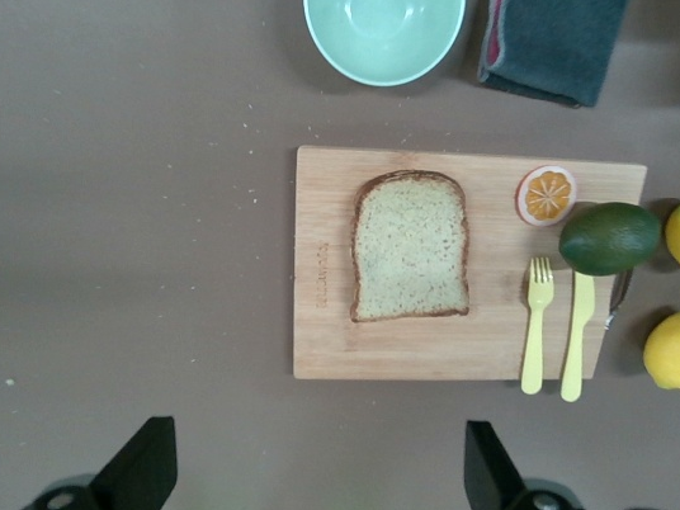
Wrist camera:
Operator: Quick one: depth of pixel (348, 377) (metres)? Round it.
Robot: 0.52 m.
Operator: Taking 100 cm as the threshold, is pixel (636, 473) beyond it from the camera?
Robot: No.
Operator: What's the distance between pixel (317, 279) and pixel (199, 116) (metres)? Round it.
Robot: 0.18 m.
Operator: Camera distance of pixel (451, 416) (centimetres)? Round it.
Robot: 56 cm.
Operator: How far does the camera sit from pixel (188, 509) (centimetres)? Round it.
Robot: 59 cm.
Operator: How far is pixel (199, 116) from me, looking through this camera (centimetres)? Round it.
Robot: 43 cm.
